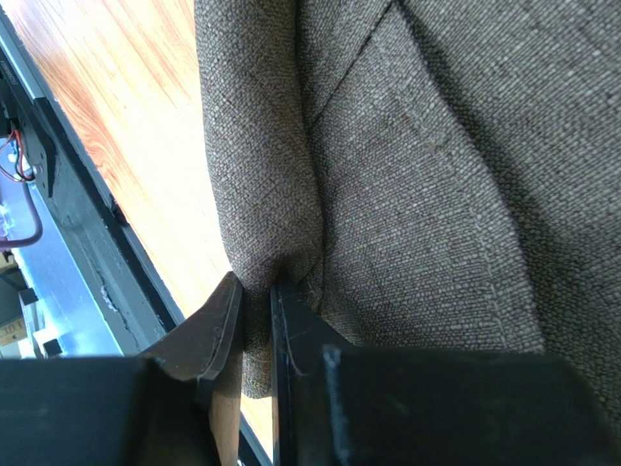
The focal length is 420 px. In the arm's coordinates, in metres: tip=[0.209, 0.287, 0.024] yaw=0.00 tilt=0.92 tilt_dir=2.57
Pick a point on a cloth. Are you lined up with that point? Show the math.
Cloth: pixel (441, 133)
Spot straight below the gripper: (285, 265)
Error right in the image: about 0.053 m
Error up in the image: about 0.058 m
Image right, in the arm's axes = (cos(yaw), sin(yaw)) = (cos(0.00), sin(0.00)) = (1.000, 0.000)
Image up, in the arm's axes = (-sin(yaw), cos(yaw)) = (0.000, 1.000)
Move = error right * image right + error up * image up = 0.053 * (1.000, 0.000) + 0.058 * (0.000, 1.000) = (0.053, 0.058) m
Goal = tip + move = (0.209, 0.287) + (0.053, 0.058) = (0.262, 0.345) m
Length of the move = sqrt(0.053^2 + 0.058^2) = 0.079 m
Lined up (within 0.02 m)? 0.079 >= 0.02, so no
